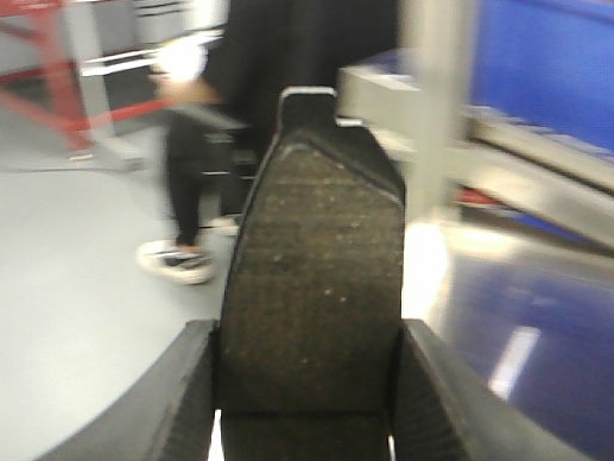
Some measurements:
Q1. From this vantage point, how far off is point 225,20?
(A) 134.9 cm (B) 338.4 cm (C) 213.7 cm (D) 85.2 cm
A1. A

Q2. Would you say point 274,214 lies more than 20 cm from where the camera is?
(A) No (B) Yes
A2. A

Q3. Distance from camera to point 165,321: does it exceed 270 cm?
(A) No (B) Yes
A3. A

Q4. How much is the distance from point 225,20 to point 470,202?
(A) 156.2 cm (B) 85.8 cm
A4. B

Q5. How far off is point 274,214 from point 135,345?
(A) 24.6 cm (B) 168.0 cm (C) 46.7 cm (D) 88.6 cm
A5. B

